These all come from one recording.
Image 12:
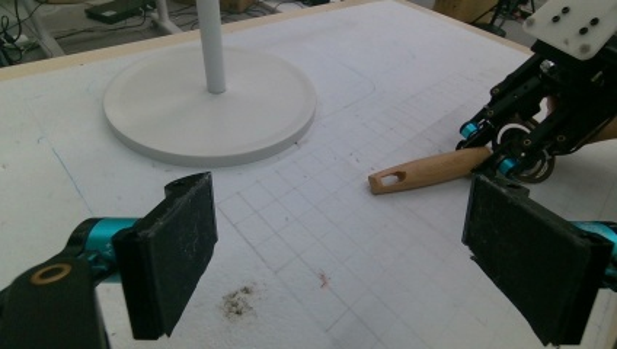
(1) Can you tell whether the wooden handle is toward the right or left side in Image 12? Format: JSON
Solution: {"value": "right"}
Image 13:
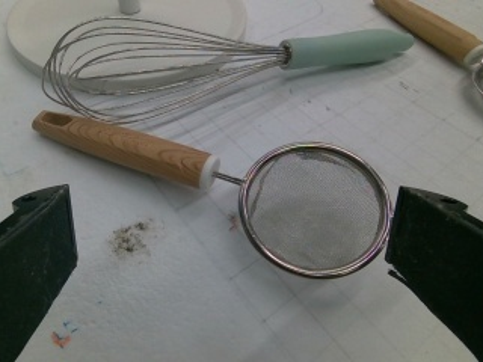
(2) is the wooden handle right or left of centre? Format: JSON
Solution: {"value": "left"}
